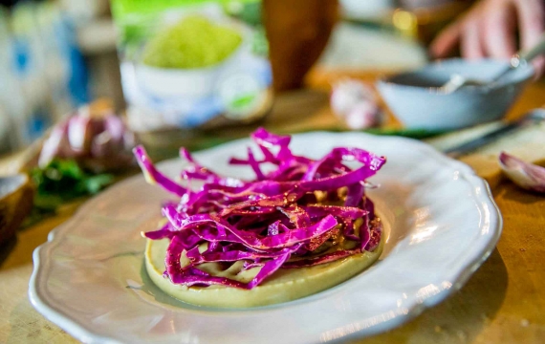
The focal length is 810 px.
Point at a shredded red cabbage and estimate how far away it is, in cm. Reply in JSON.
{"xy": [266, 212], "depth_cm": 49.3}
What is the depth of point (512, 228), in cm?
48.7
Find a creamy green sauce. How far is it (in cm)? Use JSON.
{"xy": [262, 292], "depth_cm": 45.1}
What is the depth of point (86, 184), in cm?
64.2
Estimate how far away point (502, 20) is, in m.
0.85
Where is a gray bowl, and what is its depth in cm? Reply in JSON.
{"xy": [457, 104], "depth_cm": 61.7}
